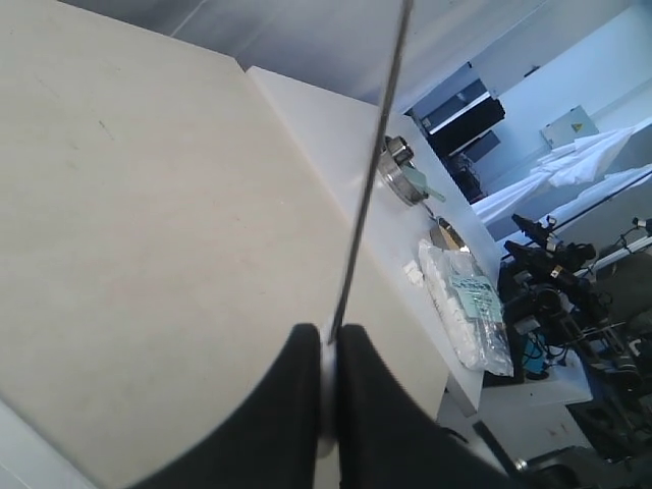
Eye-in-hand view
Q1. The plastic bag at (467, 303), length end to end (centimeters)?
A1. 27.4 centimeters

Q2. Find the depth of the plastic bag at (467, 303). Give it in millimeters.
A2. 1011 millimeters

